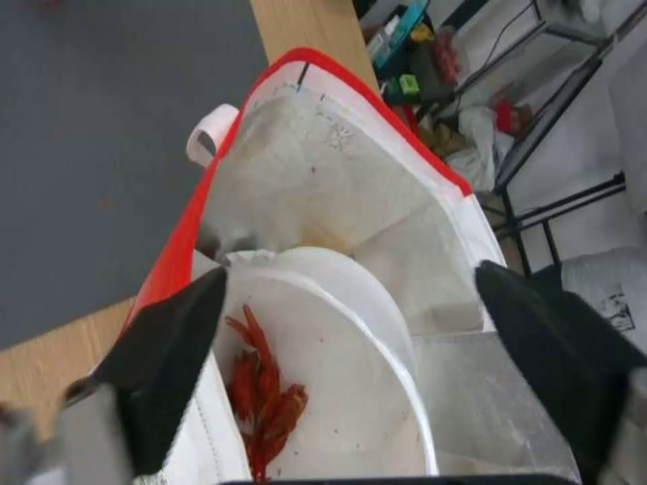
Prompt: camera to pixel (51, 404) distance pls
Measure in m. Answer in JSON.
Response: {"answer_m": 0.308}

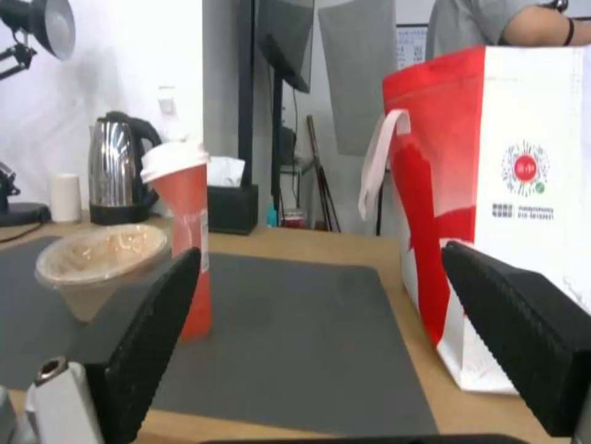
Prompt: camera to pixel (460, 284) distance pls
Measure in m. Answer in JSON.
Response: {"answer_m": 0.115}

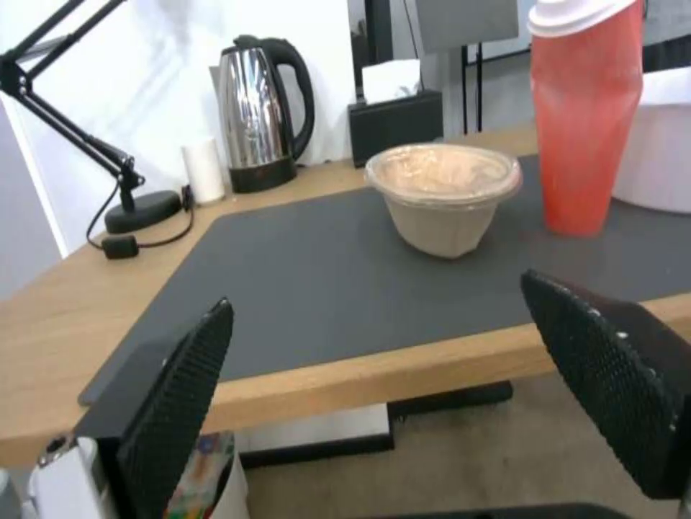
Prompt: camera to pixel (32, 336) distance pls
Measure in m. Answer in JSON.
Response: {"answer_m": 0.408}

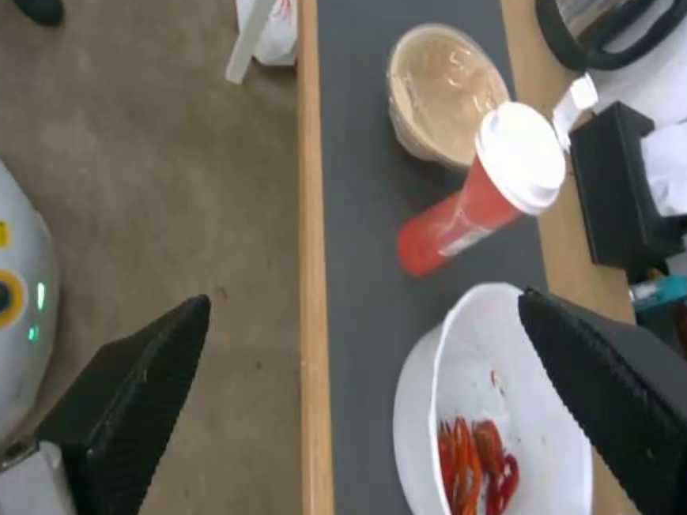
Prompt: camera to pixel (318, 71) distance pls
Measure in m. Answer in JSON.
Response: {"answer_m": 0.495}

